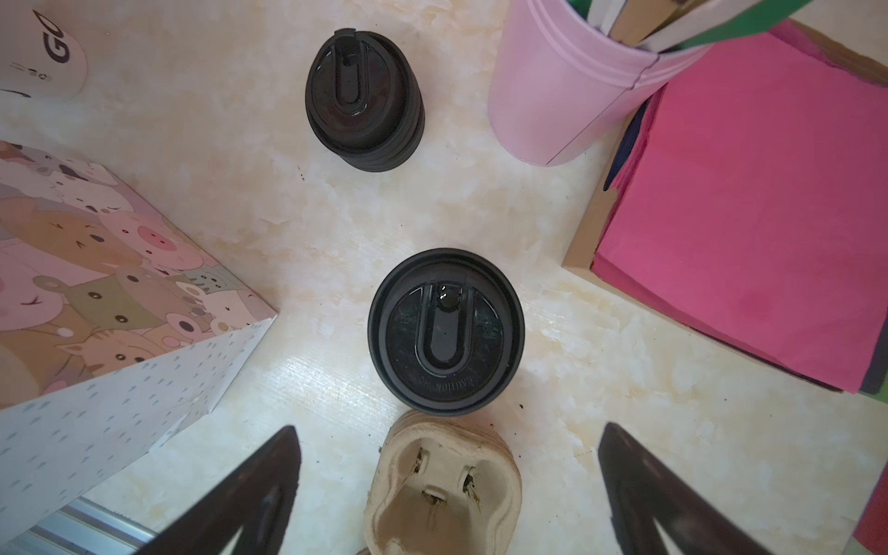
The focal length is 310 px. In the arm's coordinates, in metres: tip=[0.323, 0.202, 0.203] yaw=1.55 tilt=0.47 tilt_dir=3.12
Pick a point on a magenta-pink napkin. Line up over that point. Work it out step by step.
Magenta-pink napkin: pixel (744, 239)
Where the gripper would land: (447, 373)
Error right in the picture ≈ 0.222 m
Error up in the picture ≈ 0.073 m
Picture right, in the arm's axes = (cos(yaw), sin(yaw)) = (cos(1.55), sin(1.55)) = (0.021, 1.000)
Picture up, in the arm's axes = (-sin(yaw), cos(yaw)) = (-1.000, 0.021)
Move = error right × picture right + error up × picture up = 0.222 × (0.021, 1.000) + 0.073 × (-1.000, 0.021) = (-0.068, 0.224) m
Target = tip + move = (0.323, 0.202) + (-0.068, 0.224) = (0.255, 0.426) m
Distance to move = √((-0.068)² + 0.224²) = 0.234 m
Already lined up (within 0.02 m)? 0.234 ≥ 0.02, so no
